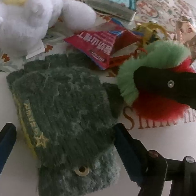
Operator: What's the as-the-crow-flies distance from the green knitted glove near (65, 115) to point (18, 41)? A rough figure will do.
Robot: ~8 centimeters
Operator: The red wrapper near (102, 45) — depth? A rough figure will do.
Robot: ~14 centimeters
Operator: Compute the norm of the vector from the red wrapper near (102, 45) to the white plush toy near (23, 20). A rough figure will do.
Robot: ~8 centimeters
